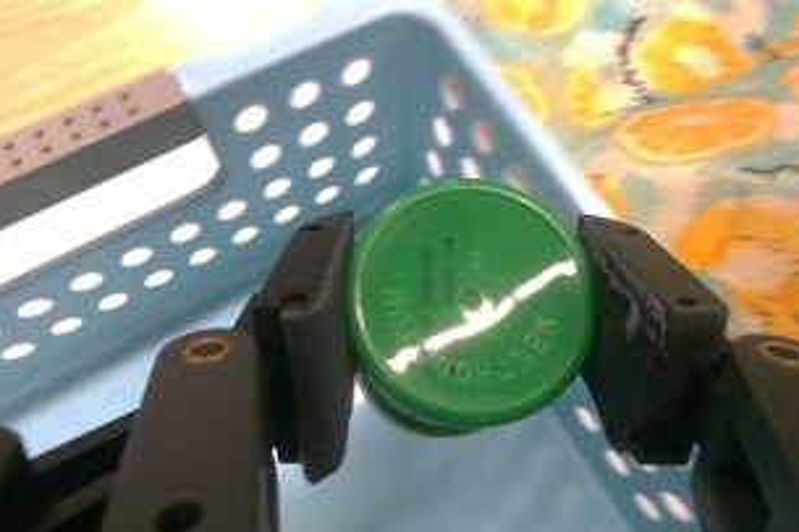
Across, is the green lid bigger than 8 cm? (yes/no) No.
